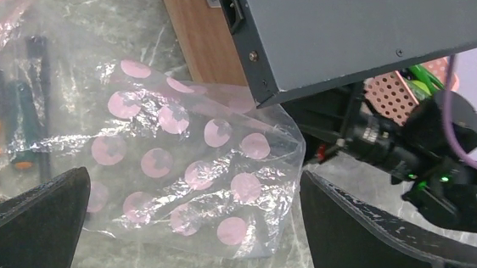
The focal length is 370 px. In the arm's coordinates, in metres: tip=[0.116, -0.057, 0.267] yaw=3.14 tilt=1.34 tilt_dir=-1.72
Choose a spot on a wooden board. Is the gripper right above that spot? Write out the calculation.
Wooden board: at (198, 20)
Where the gripper would land: (62, 240)
Gap right in the image ≈ 0.132 m
Gap up in the image ≈ 0.308 m
Image right, in the arm's axes = (cos(yaw), sin(yaw)) = (cos(3.14), sin(3.14)) = (-1.000, 0.002)
Image up, in the arm's axes = (-sin(yaw), cos(yaw)) = (-0.002, -1.000)
Move = gap right × image right + gap up × image up = 0.132 × (-1.000, 0.002) + 0.308 × (-0.002, -1.000) = (-0.133, -0.308) m
Goal = tip + move = (0.116, -0.057) + (-0.133, -0.308) = (-0.017, -0.365) m
Length of the move = √((-0.133)² + (-0.308)²) = 0.335 m
Lined up (within 0.02 m)? 0.335 ≥ 0.02, so no
